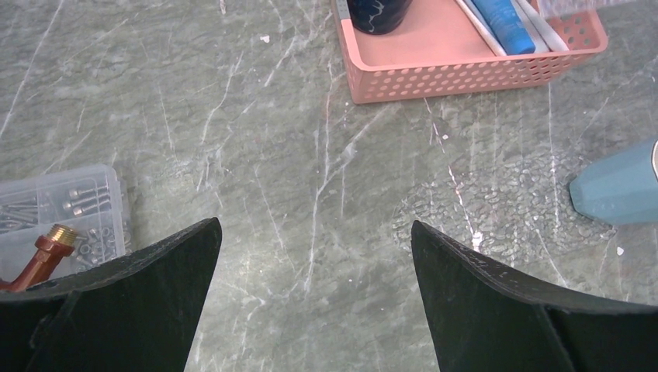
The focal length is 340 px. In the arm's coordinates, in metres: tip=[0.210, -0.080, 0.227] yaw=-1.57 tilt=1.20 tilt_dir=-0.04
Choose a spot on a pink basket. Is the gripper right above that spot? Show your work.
Pink basket: pixel (414, 66)
Going straight down, the gripper lands at: (300, 266)
Gap right in the picture ≈ 0.105 m
Gap up in the picture ≈ 0.193 m
Picture right, in the arm's axes = (cos(yaw), sin(yaw)) = (cos(-1.57), sin(-1.57)) = (0.001, -1.000)
Picture up, in the arm's axes = (-sin(yaw), cos(yaw)) = (1.000, 0.001)
Move = gap right × picture right + gap up × picture up = 0.105 × (0.001, -1.000) + 0.193 × (1.000, 0.001) = (0.193, -0.105) m
Target = tip + move = (0.210, -0.080) + (0.193, -0.105) = (0.403, -0.185) m
Distance to move = √(0.193² + (-0.105)²) = 0.220 m
Lined up (within 0.02 m)? 0.220 ≥ 0.02, so no
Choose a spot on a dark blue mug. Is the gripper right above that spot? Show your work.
Dark blue mug: pixel (375, 15)
Going straight down, the gripper lands at: (300, 266)
Gap right in the picture ≈ 0.079 m
Gap up in the picture ≈ 0.301 m
Picture right, in the arm's axes = (cos(yaw), sin(yaw)) = (cos(-1.57), sin(-1.57)) = (0.001, -1.000)
Picture up, in the arm's axes = (-sin(yaw), cos(yaw)) = (1.000, 0.001)
Move = gap right × picture right + gap up × picture up = 0.079 × (0.001, -1.000) + 0.301 × (1.000, 0.001) = (0.301, -0.079) m
Target = tip + move = (0.210, -0.080) + (0.301, -0.079) = (0.511, -0.159) m
Distance to move = √(0.301² + (-0.079)²) = 0.311 m
Lined up (within 0.02 m)? 0.311 ≥ 0.02, so no
